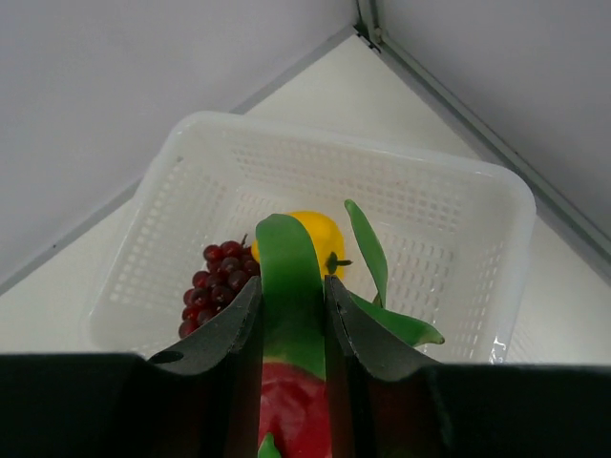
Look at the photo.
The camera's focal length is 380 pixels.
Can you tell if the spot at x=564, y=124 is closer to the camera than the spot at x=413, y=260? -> yes
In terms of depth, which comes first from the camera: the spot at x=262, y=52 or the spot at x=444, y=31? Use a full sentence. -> Weighing the spot at x=262, y=52 against the spot at x=444, y=31 for camera distance, the nearer is the spot at x=444, y=31.
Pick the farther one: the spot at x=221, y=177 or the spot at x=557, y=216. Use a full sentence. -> Of the spot at x=221, y=177 and the spot at x=557, y=216, the one with the larger depth is the spot at x=221, y=177.
